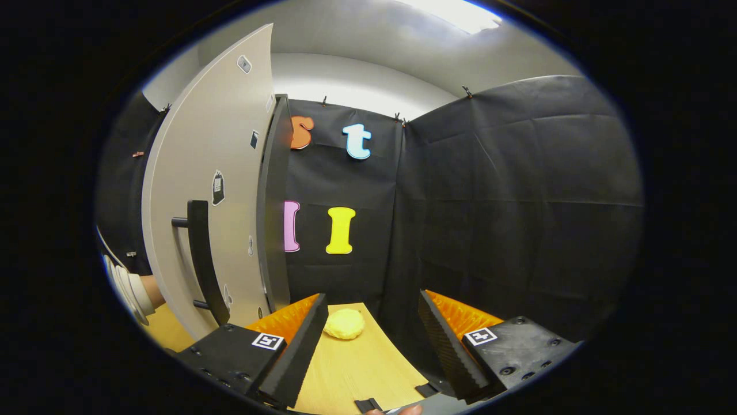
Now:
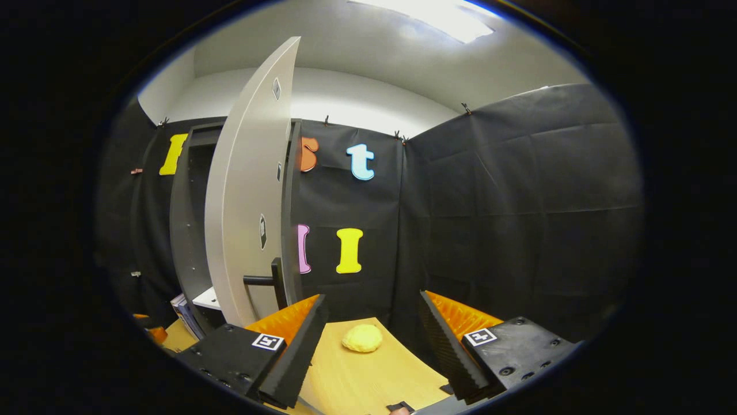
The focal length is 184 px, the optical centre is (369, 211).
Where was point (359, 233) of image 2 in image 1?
[352, 212]
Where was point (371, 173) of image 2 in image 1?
[367, 152]
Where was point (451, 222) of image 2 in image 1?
[447, 205]
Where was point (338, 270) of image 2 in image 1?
[328, 250]
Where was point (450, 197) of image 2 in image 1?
[447, 180]
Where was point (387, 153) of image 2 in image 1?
[385, 134]
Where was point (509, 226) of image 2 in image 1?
[508, 213]
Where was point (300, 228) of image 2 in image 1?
[289, 204]
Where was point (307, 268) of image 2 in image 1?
[295, 247]
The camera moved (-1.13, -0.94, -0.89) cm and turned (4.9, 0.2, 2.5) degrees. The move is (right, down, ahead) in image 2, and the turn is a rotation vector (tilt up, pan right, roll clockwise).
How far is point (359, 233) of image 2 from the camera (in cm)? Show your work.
In image 1: (352, 212)
Lens distortion: small
Corrected for the turn = (352, 212) rotated by (-4.9, -0.2, -2.5) degrees = (352, 229)
Disparity in x = 352 − 359 = -7 px, too small to triangulate
Depth ≈ 28.1 cm
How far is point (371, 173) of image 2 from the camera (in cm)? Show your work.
In image 1: (367, 152)
Lens distortion: too large to triangulate
Depth ≈ 29.5 cm
